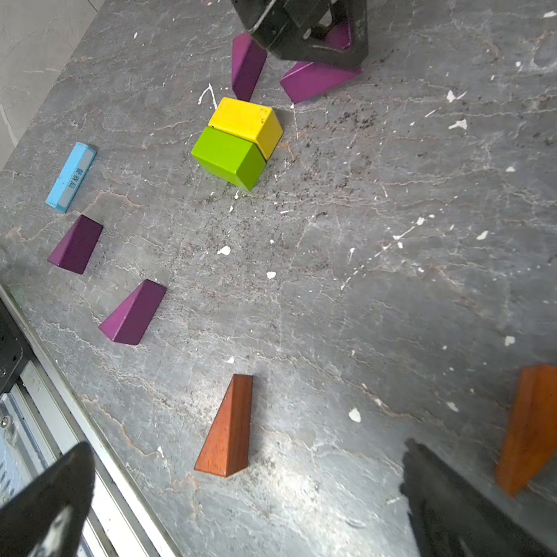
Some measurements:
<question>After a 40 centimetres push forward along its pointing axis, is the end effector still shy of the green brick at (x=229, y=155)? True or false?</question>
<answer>False.</answer>
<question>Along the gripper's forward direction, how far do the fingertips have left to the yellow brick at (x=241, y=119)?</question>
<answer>Approx. 24.0 centimetres.</answer>
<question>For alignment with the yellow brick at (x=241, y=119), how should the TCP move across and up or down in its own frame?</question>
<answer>It's 1.5 centimetres left and 8.3 centimetres up in the gripper's frame.</answer>
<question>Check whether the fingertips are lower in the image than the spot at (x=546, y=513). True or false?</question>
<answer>False.</answer>
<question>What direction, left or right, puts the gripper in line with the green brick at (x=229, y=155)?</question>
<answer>Left, that's it.</answer>
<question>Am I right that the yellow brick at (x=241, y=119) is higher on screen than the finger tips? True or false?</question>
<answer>True.</answer>
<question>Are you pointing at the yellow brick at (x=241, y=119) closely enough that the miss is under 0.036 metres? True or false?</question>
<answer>False.</answer>
